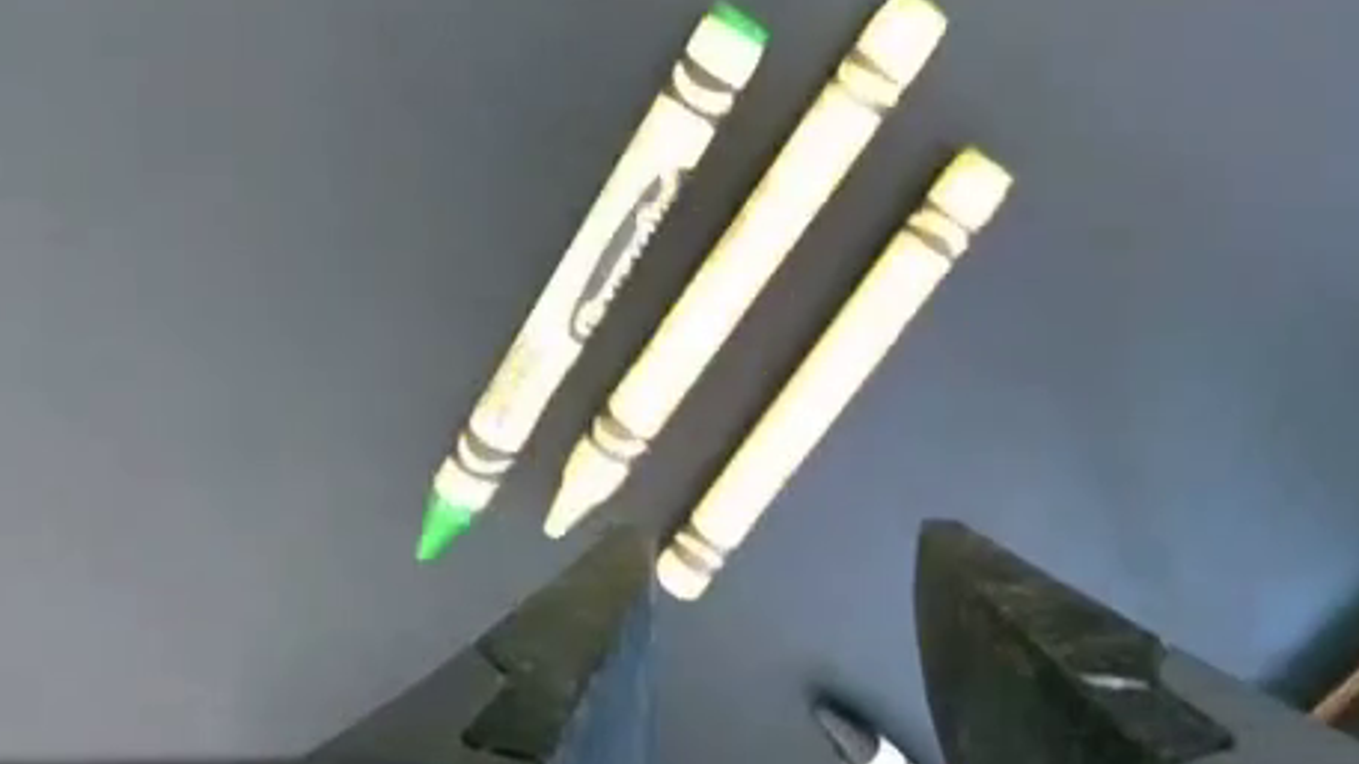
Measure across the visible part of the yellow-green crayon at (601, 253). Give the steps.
Physical size ≈ 9.6 cm
Edges: (420, 556), (746, 13)
Apparent size = √((746 - 420)² + (556 - 13)²) = 633 px
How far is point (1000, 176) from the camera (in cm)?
13.7
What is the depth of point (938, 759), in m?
0.183
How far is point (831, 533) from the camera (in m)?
0.160
